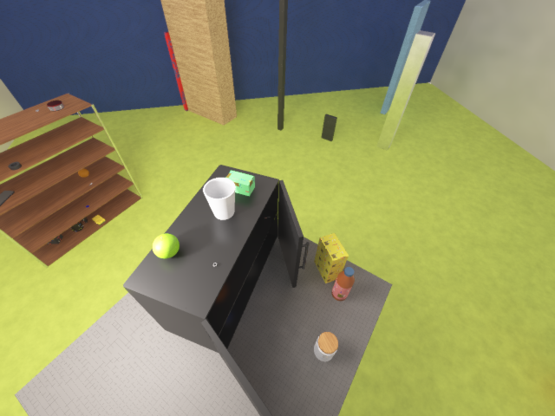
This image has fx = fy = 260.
lens-to-box at (330, 257) distance (cm): 90.4
front-most of the bottle at (343, 284), point (192, 272): point (192, 272)
larger camera distance point (177, 323) or point (466, 220): point (466, 220)
true distance the cup at (221, 191) to the jar at (326, 346) (cm): 55.8
range to the jar at (326, 346) (cm): 77.8
viewer distance to point (214, 203) (cm): 72.4
which nearer the cup at (221, 191) or point (415, 316): cup at (221, 191)
